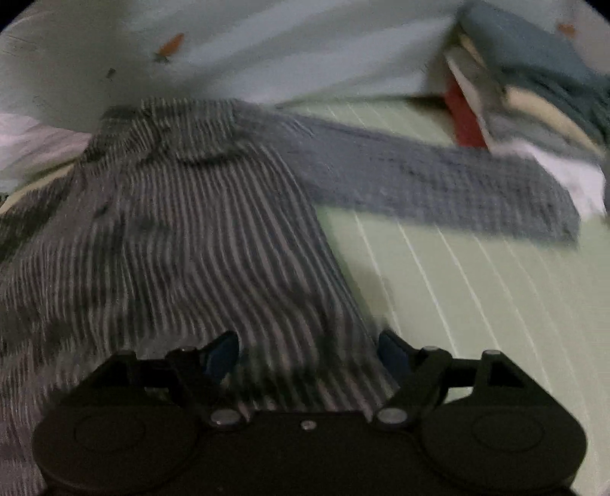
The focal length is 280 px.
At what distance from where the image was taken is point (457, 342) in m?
0.178

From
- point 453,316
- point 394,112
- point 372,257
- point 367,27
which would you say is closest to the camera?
point 453,316

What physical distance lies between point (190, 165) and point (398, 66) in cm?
36.4

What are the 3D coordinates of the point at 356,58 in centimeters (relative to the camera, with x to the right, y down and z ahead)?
(7.1, -32.3, 35.3)

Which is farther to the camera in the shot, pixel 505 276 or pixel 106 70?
pixel 106 70

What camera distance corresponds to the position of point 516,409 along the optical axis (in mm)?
49

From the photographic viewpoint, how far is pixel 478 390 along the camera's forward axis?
6.1 cm

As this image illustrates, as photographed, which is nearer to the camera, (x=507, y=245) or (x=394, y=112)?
(x=507, y=245)

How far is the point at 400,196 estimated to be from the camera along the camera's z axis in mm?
269

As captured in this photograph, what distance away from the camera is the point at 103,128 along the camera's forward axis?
340 millimetres

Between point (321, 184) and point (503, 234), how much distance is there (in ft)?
0.642

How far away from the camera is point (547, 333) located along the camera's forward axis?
6.86 inches

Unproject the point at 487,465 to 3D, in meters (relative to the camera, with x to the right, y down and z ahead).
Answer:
(0.033, 0.037, 0.035)

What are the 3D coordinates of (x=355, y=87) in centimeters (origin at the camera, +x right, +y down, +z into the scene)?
(7.4, -29.8, 40.5)

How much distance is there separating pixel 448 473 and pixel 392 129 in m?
0.436

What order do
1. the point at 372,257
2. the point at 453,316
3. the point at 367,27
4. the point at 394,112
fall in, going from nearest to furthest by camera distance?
the point at 453,316
the point at 372,257
the point at 367,27
the point at 394,112

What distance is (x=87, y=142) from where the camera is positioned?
0.347 m

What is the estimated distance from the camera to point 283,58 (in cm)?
33.7

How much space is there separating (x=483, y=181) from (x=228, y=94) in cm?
38.3

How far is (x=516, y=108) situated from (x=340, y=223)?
0.304 m

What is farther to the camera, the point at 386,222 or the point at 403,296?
the point at 386,222

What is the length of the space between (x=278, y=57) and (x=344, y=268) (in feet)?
1.101

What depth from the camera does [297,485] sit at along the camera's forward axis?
3.8cm
